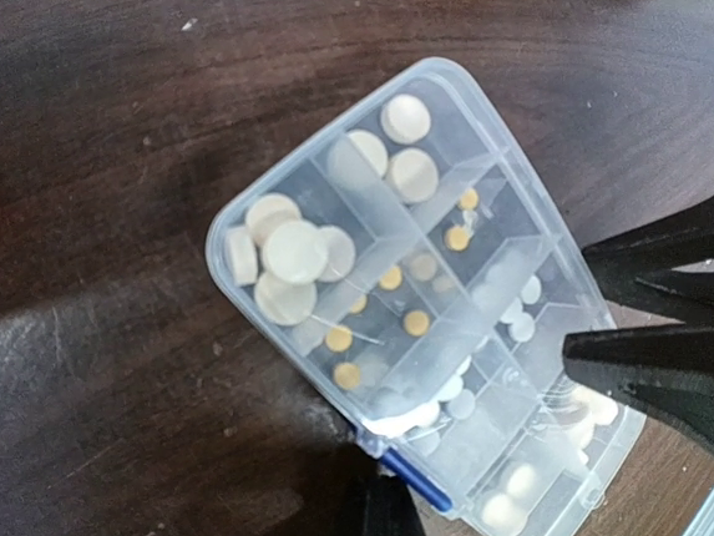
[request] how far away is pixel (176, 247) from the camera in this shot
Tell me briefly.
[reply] Depth: 7.9 centimeters.
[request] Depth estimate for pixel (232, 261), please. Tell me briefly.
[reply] 8.0 centimeters from the camera.
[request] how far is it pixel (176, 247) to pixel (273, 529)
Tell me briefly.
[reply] Roughly 6.8 centimeters in a straight line.
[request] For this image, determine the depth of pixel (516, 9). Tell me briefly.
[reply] Roughly 11.5 centimeters.
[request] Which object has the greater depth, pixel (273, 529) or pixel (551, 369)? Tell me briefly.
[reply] Looks like pixel (551, 369).
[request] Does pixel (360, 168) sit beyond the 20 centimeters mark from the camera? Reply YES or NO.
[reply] NO.
